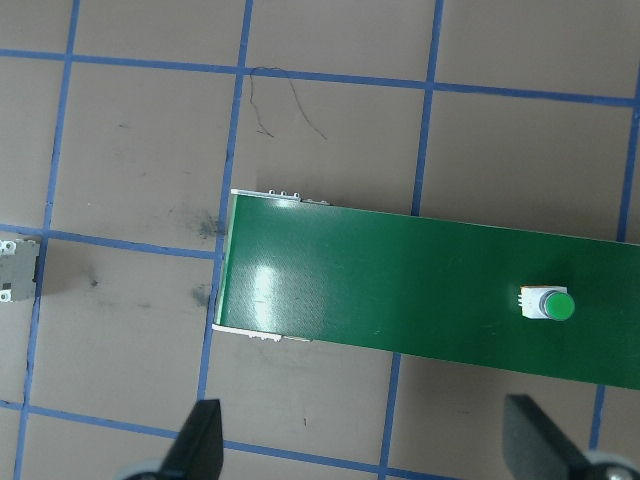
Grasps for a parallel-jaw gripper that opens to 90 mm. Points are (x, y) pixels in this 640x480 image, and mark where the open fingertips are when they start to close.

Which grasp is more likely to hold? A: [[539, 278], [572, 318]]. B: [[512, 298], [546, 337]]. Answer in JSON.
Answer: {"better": "A", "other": "slips"}

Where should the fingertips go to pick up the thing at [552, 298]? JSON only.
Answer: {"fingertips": [[547, 279], [553, 327]]}

